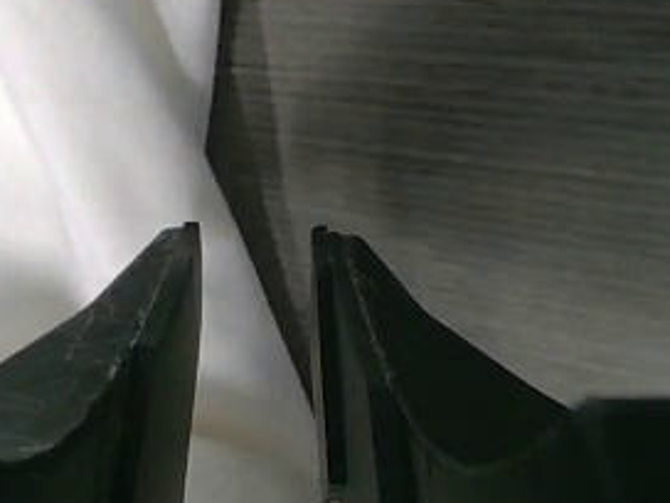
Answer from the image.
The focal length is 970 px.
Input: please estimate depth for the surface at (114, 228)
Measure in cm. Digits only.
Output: 16.3
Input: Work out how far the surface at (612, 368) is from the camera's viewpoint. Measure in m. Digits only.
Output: 0.158
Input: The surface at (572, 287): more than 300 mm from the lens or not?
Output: No
